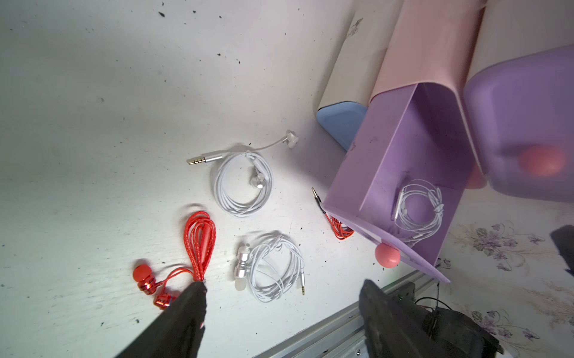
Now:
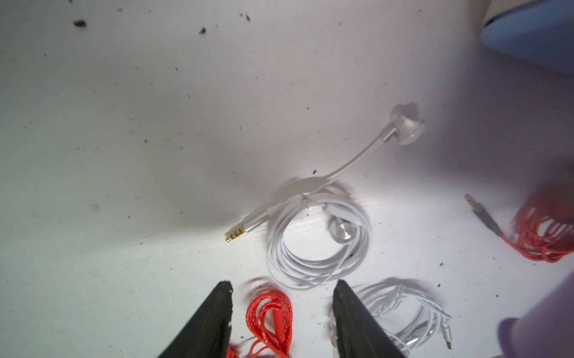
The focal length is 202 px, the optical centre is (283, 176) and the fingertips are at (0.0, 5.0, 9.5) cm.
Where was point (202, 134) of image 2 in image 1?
[199, 95]
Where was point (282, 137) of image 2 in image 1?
[239, 118]
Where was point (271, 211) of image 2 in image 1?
[223, 155]
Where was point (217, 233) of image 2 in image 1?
[182, 158]
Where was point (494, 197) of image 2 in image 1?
[322, 194]
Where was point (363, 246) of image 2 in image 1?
[266, 199]
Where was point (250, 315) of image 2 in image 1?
[187, 229]
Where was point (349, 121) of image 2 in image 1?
[270, 126]
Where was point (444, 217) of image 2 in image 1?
[303, 197]
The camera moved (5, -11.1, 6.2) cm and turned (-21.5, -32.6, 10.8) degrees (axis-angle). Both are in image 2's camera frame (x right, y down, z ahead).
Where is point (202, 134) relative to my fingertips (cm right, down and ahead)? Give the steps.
Match in image 1: (199, 95)
Lens distortion: small
With the camera's turn undone = (199, 95) rotated by (21.5, 32.6, -10.8) degrees = (291, 10)
Shift in y = 10 − 134 = -124 px
Pixels from centre = 10 − 176 = -166 px
Depth = (focal length × move down − pixels from centre × move ahead) ÷ shift = (202 × (-11.1) − (-166) × 6.2) ÷ (-124) = (-2242.2 − (-1029.2)) ÷ (-124) = -1213 ÷ (-124) = 9.8 cm
Right of the camera = (x − centre x) × depth ÷ focal length = (202 − 283) × 9.8 ÷ 202 = -3.9 cm
Down from the camera = (y − centre y) × depth ÷ focal length = (134 − 176) × 9.8 ÷ 202 = -2.0 cm
Offset = (right, down, depth) − fingertips = (-3.9, -2.0, 9.8) − (0.0, 5.0, 9.5) = (-3.9, -7.0, 0.3) cm
Between the fingers? no
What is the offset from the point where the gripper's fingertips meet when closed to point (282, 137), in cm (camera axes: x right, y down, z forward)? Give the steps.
Match in image 1: (239, 118)
Lens distortion: small
With the camera's turn undone = (239, 118) rotated by (21.5, 32.6, -10.8) degrees = (340, 16)
Shift in y = 16 − 137 = -121 px
Pixels from centre = 16 − 176 = -160 px
Depth = (focal length × move down − pixels from centre × move ahead) ÷ shift = (202 × (-11.1) − (-160) × 6.2) ÷ (-121) = (-2242.2 − (-992)) ÷ (-121) = -1250.2 ÷ (-121) = 10.3 cm
Right of the camera = (x − centre x) × depth ÷ focal length = (282 − 283) × 10.3 ÷ 202 = -0.1 cm
Down from the camera = (y − centre y) × depth ÷ focal length = (137 − 176) × 10.3 ÷ 202 = -2.0 cm
Offset = (right, down, depth) − fingertips = (-0.1, -2.0, 10.3) − (0.0, 5.0, 9.5) = (-0.1, -7.0, 0.8) cm
Between the fingers? no
